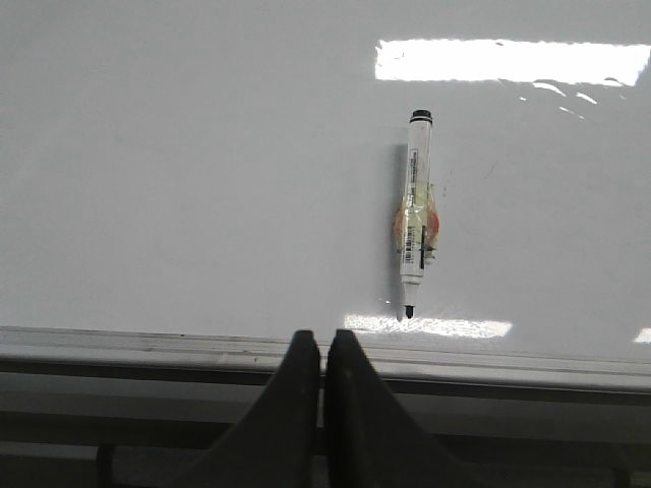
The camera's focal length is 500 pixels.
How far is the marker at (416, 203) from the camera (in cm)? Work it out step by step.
Physical size ~ 12.1 cm
Edge pixels: (416, 111), (416, 296)
Apparent size = 296 - 111 = 185 px
Distance = focal length * physical size / apparent size = 500 * 12.1 / 185 = 32.7 cm
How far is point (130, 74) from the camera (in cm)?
36.0
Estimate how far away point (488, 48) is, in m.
0.378
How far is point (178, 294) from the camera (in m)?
0.322
